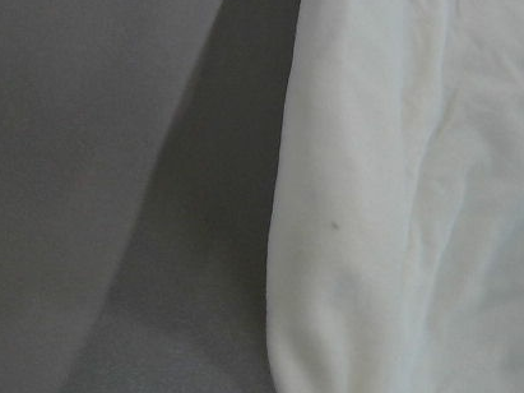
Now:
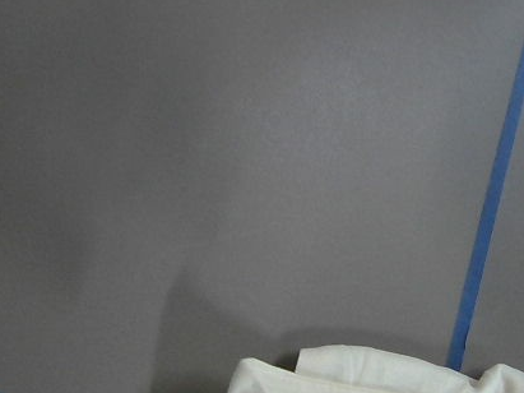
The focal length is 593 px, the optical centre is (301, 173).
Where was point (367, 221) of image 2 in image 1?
out of view
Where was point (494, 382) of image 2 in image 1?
out of view
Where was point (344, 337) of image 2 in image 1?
out of view
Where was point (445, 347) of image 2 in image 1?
out of view
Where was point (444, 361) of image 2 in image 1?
out of view
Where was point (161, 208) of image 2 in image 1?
out of view
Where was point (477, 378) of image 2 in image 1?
out of view
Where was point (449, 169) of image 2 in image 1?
out of view
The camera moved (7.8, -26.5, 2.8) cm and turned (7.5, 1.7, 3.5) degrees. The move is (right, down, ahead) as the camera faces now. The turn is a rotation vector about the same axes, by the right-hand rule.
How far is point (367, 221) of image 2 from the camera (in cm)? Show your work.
Same point in image 1: out of view, so can't triangulate
Estimated depth ≈ 27.4 cm
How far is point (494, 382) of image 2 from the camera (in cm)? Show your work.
Same point in image 1: out of view, so can't triangulate
Estimated depth ≈ 28.0 cm
